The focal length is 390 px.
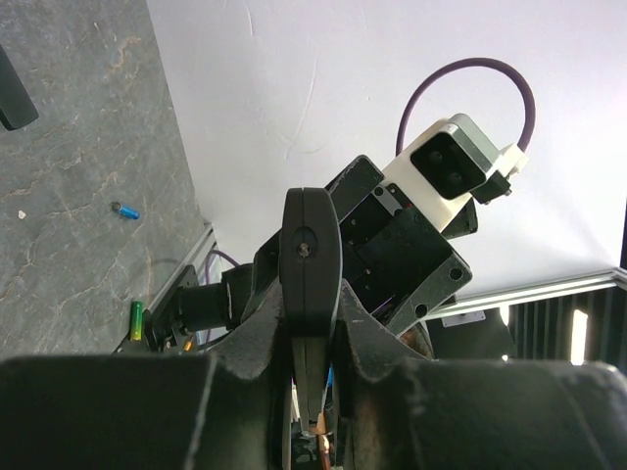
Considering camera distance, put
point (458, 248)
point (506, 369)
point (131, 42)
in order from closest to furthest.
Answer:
point (506, 369) < point (131, 42) < point (458, 248)

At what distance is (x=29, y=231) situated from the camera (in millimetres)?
284

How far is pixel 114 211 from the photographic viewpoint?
1.362ft

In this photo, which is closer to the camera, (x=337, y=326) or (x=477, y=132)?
(x=337, y=326)

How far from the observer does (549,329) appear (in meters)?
2.09

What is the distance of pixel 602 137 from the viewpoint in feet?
2.67

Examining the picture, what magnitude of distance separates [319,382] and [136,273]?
401 mm

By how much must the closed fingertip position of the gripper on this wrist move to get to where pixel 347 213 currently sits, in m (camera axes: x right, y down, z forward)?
(0.019, -0.033, 0.088)

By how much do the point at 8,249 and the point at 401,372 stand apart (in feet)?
1.03

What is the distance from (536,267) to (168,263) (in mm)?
817

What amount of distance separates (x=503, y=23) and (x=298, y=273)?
0.85 m

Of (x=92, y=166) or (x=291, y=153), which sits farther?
(x=291, y=153)

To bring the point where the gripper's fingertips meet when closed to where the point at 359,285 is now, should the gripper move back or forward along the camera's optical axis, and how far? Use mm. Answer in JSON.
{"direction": "forward", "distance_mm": 116}

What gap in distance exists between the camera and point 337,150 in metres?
0.79

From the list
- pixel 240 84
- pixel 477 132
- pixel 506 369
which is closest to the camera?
pixel 506 369

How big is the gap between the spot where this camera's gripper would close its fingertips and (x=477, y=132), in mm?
149

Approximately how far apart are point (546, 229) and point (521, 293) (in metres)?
0.16

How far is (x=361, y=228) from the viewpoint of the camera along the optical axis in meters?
0.27

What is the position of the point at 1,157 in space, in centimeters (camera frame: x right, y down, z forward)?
(-22.5, -5.6, 26.9)

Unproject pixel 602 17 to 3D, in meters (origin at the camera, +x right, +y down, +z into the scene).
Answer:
(0.546, -0.423, 0.737)

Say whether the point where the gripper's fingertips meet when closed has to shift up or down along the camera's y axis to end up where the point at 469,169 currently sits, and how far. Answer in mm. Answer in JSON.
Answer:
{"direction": "up", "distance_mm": 59}

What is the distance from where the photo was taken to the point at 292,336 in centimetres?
9.0

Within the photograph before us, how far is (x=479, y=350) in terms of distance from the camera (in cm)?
101.9

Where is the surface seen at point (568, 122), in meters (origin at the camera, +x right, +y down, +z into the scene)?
(0.526, -0.239, 0.802)

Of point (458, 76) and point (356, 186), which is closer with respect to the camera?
point (356, 186)

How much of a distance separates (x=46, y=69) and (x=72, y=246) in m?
0.16

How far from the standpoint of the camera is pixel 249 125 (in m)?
0.75
